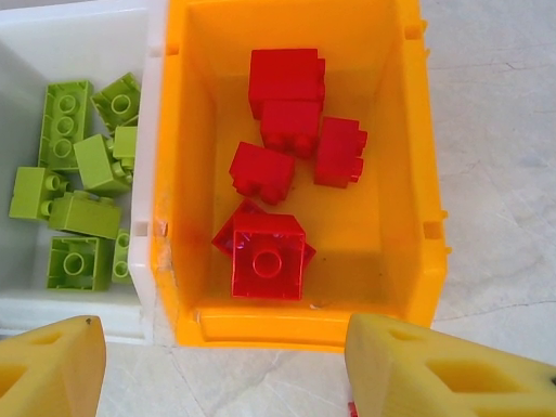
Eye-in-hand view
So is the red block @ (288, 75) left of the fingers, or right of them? To reach the red block @ (288, 75), the hand has to go right.
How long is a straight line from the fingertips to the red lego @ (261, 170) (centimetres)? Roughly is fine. Measured from the fingertips, the red lego @ (261, 170) is 15 centimetres away.
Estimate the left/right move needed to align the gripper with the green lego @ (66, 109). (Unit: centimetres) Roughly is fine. With respect to the gripper tips, the lateral displacement of the green lego @ (66, 109) is 11 centimetres left.
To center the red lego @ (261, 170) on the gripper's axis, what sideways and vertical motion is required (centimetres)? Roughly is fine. Aligning the claw with the red lego @ (261, 170) in the gripper's frame takes 2 centimetres right and 3 centimetres down.
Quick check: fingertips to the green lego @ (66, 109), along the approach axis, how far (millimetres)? Along the gripper's pointing direction, the green lego @ (66, 109) lies ahead of the fingertips by 216 millimetres.
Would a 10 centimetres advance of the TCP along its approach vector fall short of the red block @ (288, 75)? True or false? True
